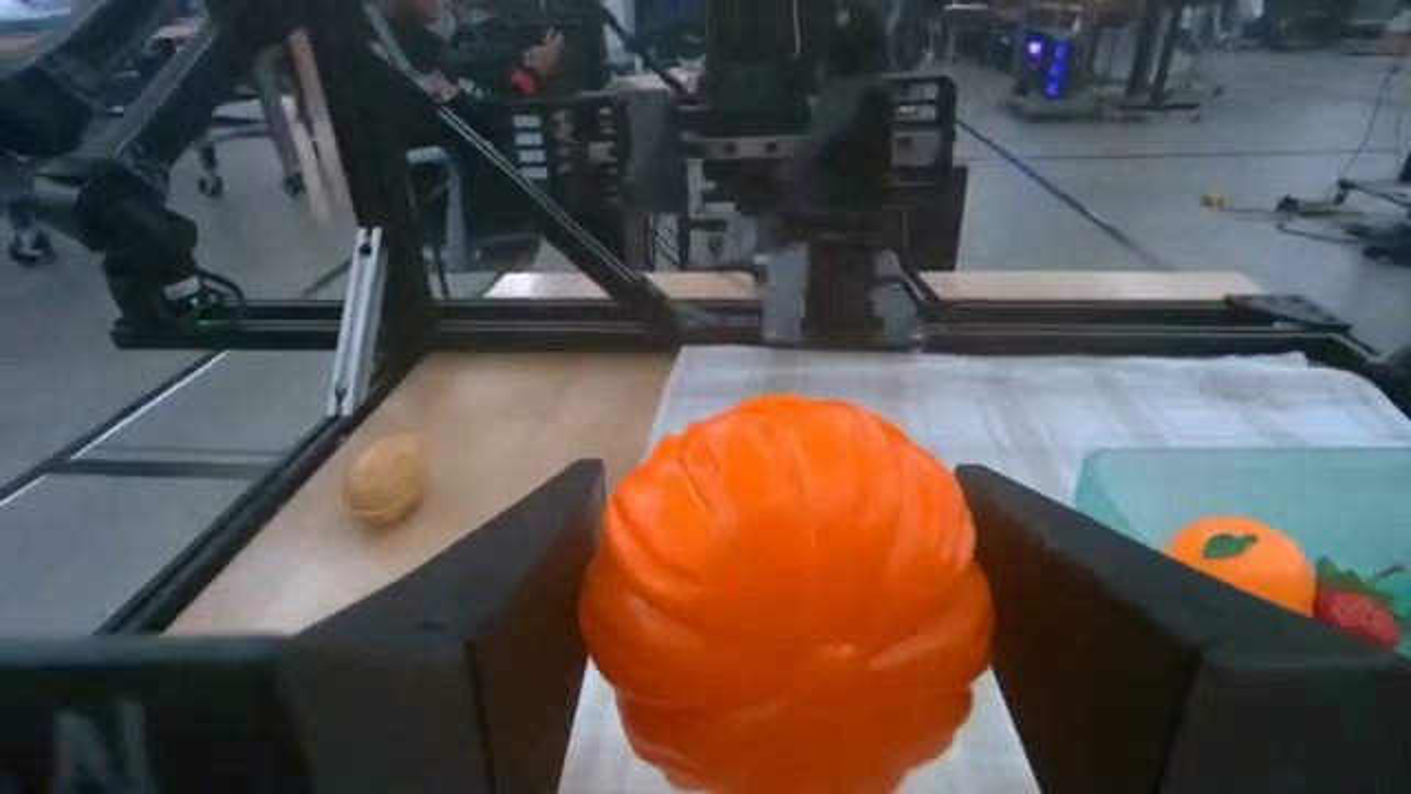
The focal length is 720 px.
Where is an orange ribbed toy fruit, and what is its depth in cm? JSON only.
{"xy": [785, 585], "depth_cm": 7.6}
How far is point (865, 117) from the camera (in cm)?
30.7
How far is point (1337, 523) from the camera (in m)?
0.336
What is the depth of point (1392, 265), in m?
2.931
